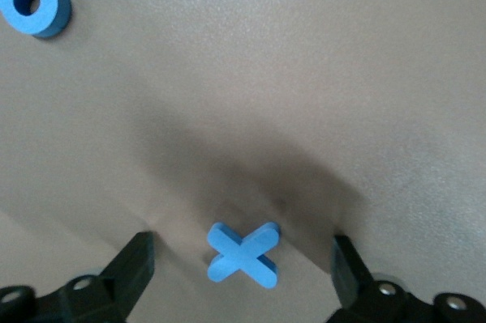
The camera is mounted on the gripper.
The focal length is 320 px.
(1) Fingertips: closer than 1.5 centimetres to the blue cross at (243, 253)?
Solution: no
